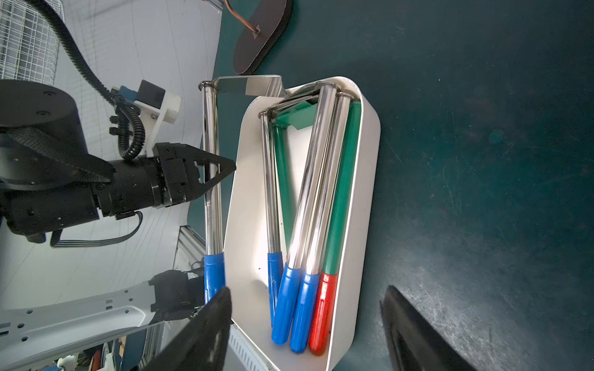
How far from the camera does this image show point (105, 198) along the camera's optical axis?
0.22 m

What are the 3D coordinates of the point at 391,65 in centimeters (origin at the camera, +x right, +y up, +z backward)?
(13.2, 15.8, -30.1)

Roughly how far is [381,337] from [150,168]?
34.5 cm

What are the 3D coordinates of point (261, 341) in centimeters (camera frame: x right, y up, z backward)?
(-5.8, -22.3, -31.3)

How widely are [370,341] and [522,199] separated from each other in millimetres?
231

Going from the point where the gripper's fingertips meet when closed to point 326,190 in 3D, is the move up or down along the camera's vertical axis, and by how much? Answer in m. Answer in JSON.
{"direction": "up", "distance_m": 0.040}

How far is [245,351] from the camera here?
430 millimetres

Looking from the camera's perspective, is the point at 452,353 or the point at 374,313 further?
the point at 374,313

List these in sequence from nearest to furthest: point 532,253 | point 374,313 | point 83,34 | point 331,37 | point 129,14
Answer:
1. point 532,253
2. point 374,313
3. point 331,37
4. point 83,34
5. point 129,14

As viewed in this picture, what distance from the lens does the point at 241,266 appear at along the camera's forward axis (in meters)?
0.42

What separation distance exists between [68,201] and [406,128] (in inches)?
15.07

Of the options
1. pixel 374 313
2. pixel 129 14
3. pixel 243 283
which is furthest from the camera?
pixel 129 14

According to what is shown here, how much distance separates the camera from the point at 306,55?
416mm

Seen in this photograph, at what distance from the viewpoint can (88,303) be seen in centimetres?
34.9

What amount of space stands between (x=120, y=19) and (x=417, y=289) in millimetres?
850

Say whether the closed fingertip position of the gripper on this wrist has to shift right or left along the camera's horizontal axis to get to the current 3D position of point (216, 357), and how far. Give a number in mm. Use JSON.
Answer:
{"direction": "left", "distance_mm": 37}

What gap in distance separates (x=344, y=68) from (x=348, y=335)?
1.231ft

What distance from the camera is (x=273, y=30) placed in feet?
1.49

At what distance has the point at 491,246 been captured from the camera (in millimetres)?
211

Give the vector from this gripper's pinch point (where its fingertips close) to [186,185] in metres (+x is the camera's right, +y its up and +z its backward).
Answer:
(-0.139, 0.047, -0.158)

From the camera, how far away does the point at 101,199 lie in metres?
0.21

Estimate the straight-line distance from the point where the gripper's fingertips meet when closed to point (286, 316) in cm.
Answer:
24.5

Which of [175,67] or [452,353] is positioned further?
[175,67]

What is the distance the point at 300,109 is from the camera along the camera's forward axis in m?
0.34

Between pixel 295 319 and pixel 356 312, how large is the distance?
8.8 cm

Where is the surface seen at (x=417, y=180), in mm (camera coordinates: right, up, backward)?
(147, 2, -262)

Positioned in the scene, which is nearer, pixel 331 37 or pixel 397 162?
pixel 397 162
